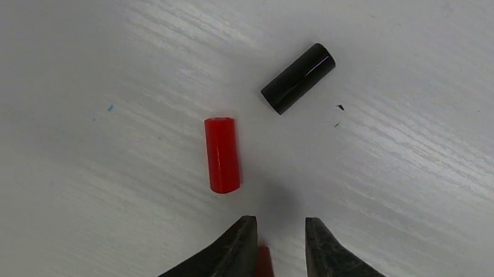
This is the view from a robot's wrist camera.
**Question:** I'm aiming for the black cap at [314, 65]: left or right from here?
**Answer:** I'm going with right.

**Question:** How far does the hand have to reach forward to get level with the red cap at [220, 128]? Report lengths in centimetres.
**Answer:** 2.6 cm in the pointing direction.

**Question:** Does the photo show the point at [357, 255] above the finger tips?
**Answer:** No.

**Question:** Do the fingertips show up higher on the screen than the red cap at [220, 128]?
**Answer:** No.

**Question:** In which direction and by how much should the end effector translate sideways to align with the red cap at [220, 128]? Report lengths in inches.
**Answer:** 0.9 in to the left to line up with the red cap at [220, 128].

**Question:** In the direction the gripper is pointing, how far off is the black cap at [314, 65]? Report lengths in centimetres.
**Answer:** That'd be 4.1 cm.

